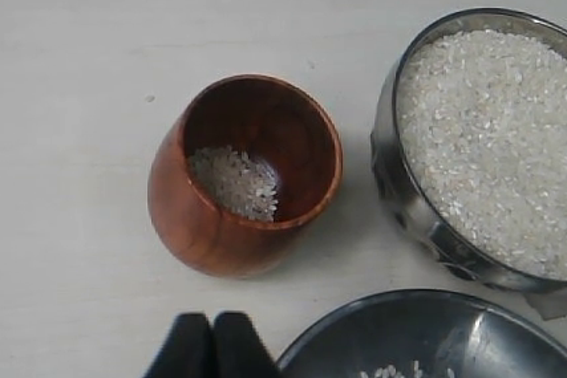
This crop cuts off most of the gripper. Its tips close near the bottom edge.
Are the gripper and the small shiny steel bowl at 466,261 aligned to within 5 cm? (yes/no)

no

Give the distance from the end effector fingertips to the white uncooked rice at 514,146. In cm, please. Digits only.

23.7

What is the remaining forward travel for the fingers to reach the small shiny steel bowl at 466,261? In cm, please. Digits only.

14.6

